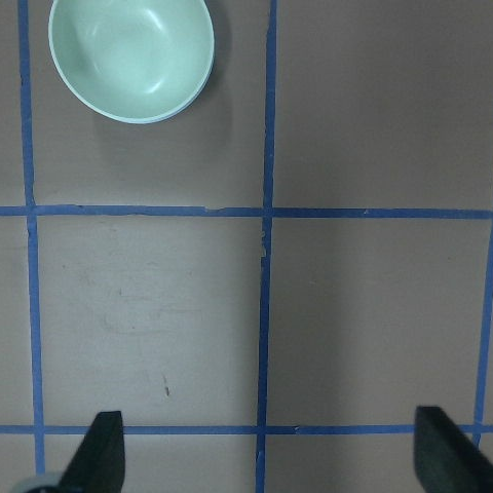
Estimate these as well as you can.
What's the distance between the gripper's fingertips and the green bowl at pixel (131, 57)? Measure in inches.
=> 15.7
